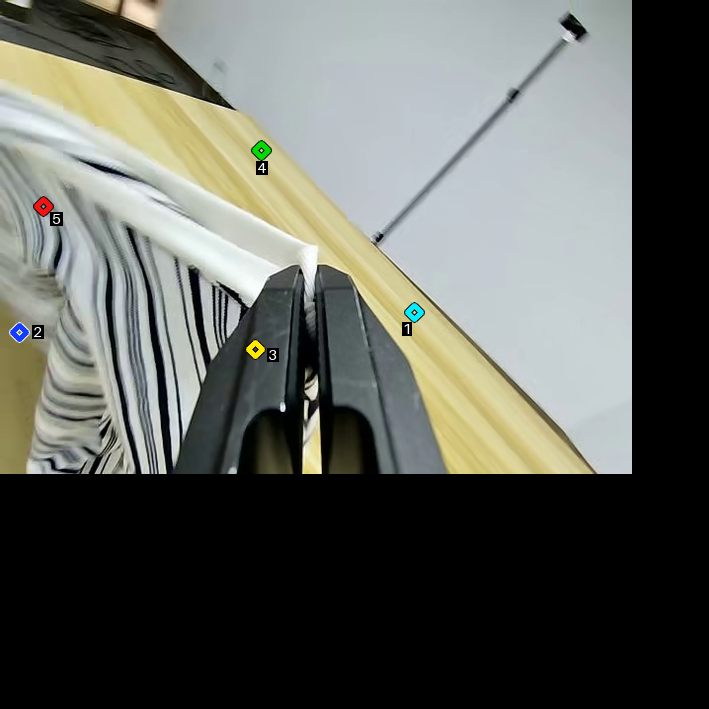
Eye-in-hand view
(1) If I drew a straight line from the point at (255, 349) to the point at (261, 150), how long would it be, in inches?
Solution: They're about 32.0 in apart.
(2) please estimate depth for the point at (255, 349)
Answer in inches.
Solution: Roughly 2.4 in.
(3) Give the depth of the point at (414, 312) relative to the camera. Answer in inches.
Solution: Its depth is about 26.2 in.
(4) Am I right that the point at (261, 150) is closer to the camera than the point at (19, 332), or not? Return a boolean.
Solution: False
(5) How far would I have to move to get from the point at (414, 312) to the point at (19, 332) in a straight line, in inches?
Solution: I'd say 24.9 in.
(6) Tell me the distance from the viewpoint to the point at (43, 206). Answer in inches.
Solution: The point at (43, 206) sits about 7.1 in away.
